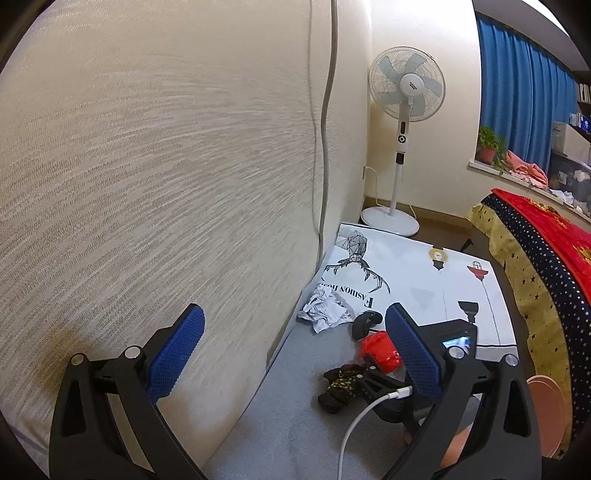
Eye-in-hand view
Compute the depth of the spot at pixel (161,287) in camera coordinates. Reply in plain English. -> Depth: 0.100 metres.
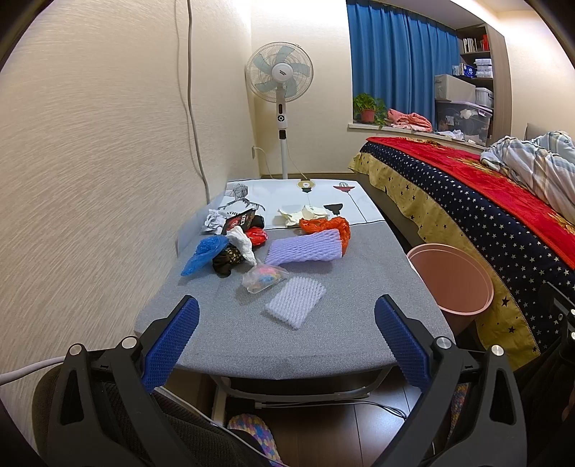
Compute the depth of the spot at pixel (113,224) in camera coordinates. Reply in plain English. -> Depth: 0.221 metres.
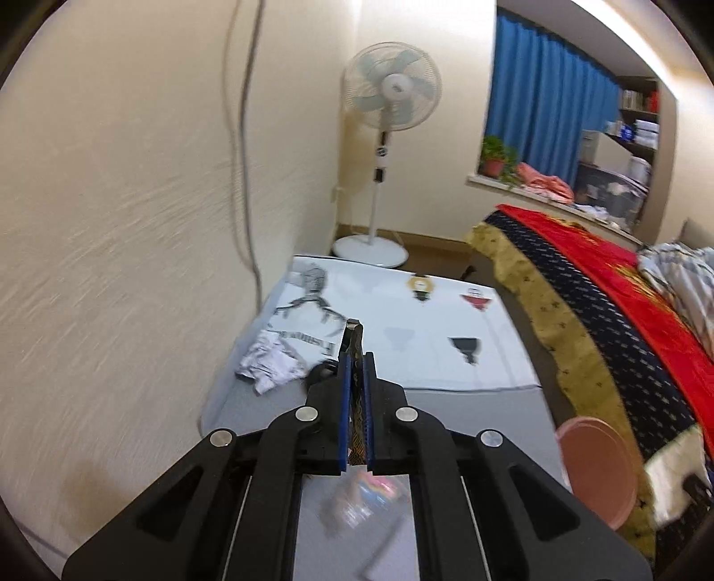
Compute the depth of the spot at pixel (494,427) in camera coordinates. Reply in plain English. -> Depth: 0.312 metres.
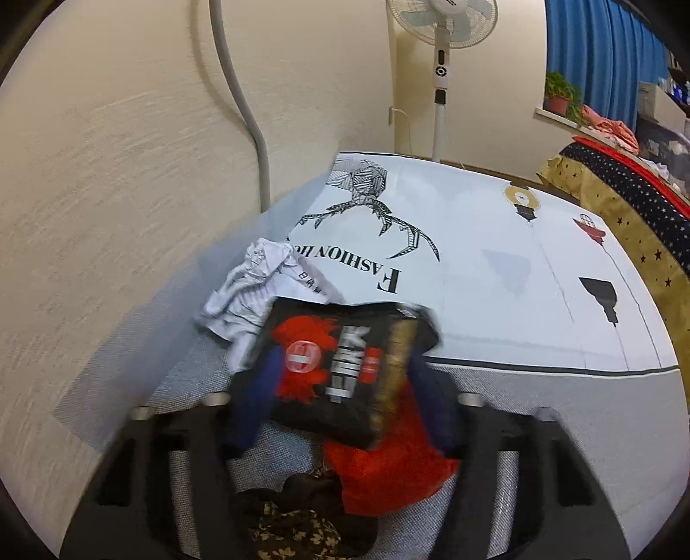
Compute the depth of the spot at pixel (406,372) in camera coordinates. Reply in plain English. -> Depth: 0.103 metres.
